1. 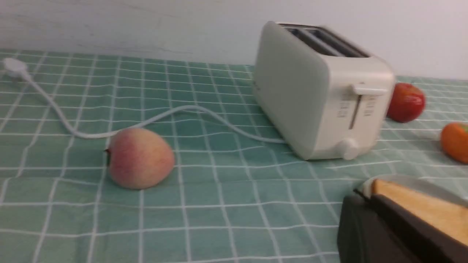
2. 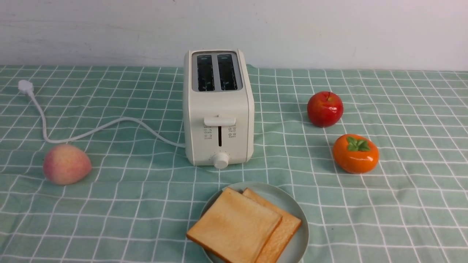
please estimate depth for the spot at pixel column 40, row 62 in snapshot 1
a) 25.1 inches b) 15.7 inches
a)
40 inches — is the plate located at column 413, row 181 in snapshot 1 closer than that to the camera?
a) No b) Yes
b)
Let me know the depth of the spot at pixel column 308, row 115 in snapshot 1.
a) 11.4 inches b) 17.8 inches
b)
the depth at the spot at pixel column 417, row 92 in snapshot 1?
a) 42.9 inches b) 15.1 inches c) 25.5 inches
c)
